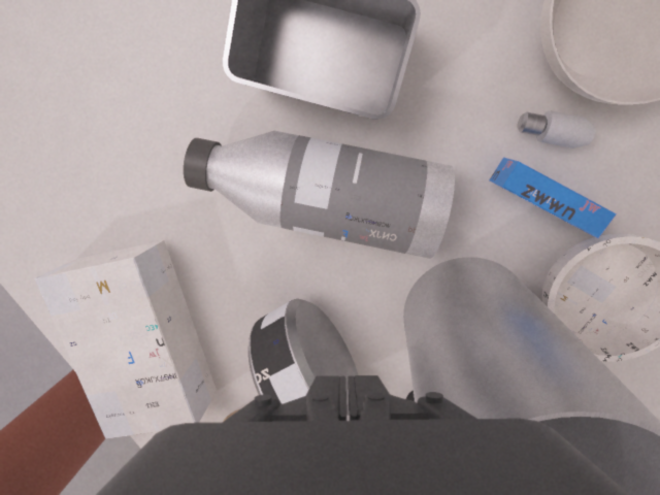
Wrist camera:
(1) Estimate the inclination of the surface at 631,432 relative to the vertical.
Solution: 0 degrees
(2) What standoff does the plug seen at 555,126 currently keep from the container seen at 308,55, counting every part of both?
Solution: 75 millimetres
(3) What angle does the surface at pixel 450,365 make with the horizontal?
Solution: 90 degrees
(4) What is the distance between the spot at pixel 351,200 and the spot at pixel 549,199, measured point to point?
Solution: 114 millimetres
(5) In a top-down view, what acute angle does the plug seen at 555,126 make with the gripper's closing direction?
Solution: 13 degrees
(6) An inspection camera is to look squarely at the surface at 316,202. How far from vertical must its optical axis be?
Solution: 7 degrees
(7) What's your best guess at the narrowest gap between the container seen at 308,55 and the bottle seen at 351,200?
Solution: 16 millimetres
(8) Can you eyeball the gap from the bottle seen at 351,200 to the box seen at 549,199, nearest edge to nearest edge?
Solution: 30 millimetres
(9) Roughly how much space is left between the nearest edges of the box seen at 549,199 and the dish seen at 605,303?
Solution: 5 millimetres
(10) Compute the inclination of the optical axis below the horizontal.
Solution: 73 degrees
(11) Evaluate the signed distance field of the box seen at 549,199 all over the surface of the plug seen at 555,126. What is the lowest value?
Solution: 16 millimetres
